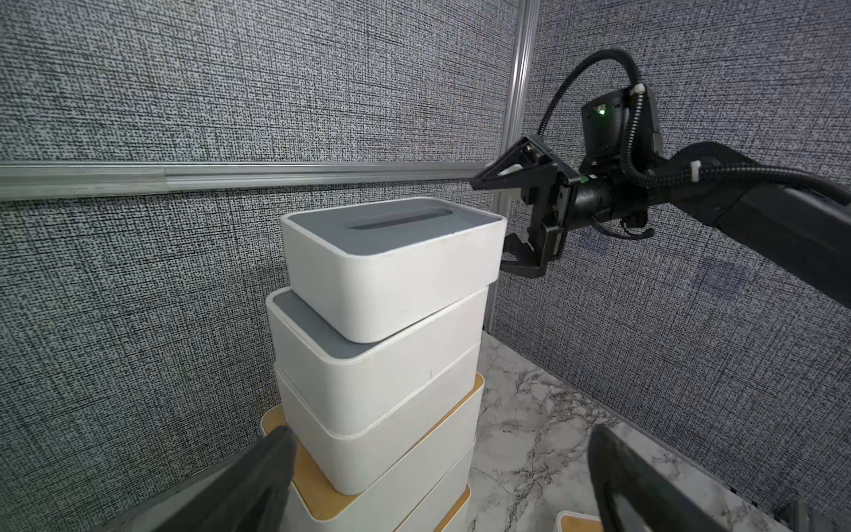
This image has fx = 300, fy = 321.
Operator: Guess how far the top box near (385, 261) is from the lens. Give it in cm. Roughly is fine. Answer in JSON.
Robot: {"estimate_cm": 19}
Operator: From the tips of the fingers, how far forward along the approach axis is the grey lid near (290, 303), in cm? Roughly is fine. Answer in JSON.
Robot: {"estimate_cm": 14}
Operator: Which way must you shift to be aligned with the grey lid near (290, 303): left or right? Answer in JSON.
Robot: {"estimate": "left"}
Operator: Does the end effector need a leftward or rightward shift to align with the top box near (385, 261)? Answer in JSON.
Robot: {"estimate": "left"}
